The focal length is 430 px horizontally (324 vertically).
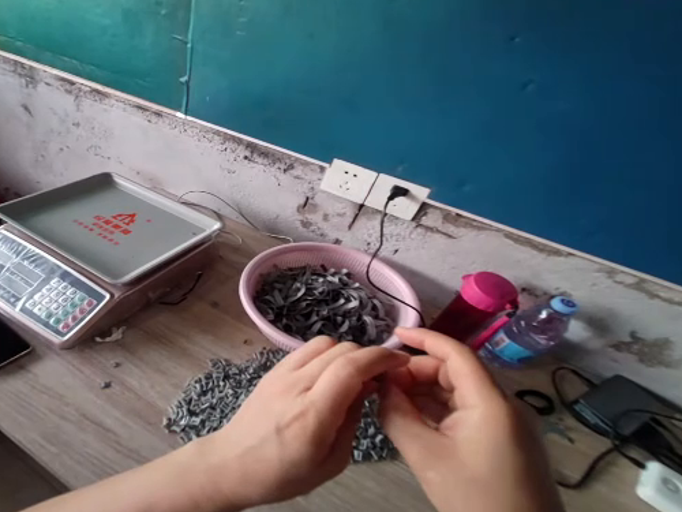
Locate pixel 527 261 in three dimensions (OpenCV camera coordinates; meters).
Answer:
(0.284, 0.004, 0.748)

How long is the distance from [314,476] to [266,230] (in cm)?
74.7

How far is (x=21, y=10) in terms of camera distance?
28.63 inches

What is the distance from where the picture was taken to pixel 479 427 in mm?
229

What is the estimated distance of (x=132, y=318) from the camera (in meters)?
0.675

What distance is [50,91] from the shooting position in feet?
2.977

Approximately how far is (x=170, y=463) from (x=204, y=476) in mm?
25

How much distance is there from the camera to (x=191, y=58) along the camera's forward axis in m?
0.679

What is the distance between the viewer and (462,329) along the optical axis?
0.798 meters

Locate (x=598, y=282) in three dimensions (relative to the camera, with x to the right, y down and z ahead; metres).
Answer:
(0.371, 0.043, 0.730)

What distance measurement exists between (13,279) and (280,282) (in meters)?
0.434

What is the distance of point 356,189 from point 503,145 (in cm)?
24.2

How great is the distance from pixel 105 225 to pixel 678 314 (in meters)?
0.900

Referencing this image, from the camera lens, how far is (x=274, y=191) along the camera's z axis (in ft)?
2.786

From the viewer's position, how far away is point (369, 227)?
82.5cm

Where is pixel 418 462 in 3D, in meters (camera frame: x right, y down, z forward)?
(0.033, 0.126, 0.230)

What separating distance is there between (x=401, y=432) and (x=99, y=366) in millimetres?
532

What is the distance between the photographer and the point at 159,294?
69.8cm
